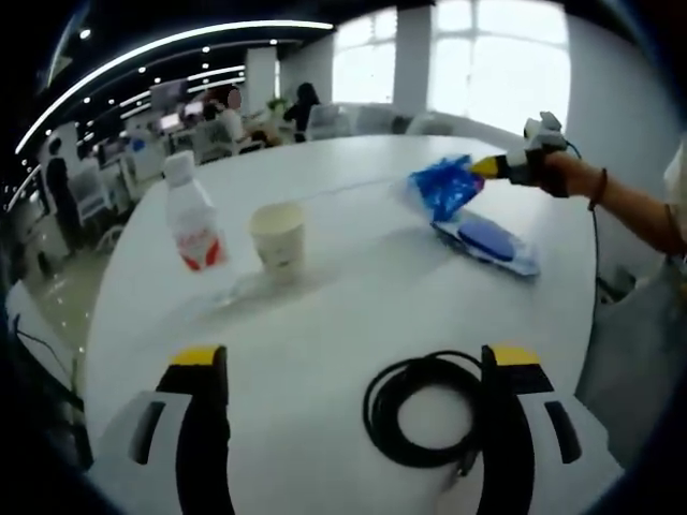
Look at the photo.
Q: Is the paper cup located at <277, 238>'s width bigger than 3 centimeters? Return JSON.
A: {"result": true}
Q: The blue crinkled bag located at <449, 186> or the red label located at <200, 252>, farther from camera? Return JSON.
A: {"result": "blue crinkled bag"}
Q: From the camera's point of view, is the paper cup located at <277, 238> or the desk located at <354, 290> farther away? Return JSON.
A: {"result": "desk"}
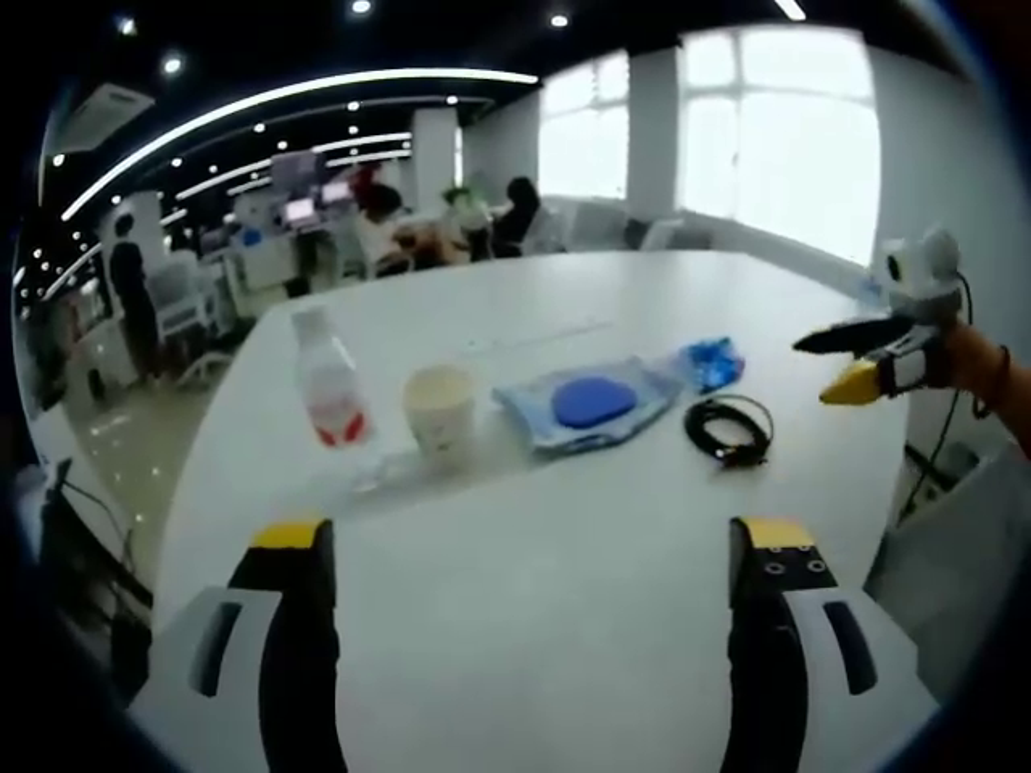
Q: The pale paper cup located at <440, 409> or the white bench located at <532, 628>, farther from camera? Return JSON.
A: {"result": "pale paper cup"}
Q: From the camera's point of view, is the red label located at <340, 425> or the small blue packet located at <712, 359> farther away? Return JSON.
A: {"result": "small blue packet"}
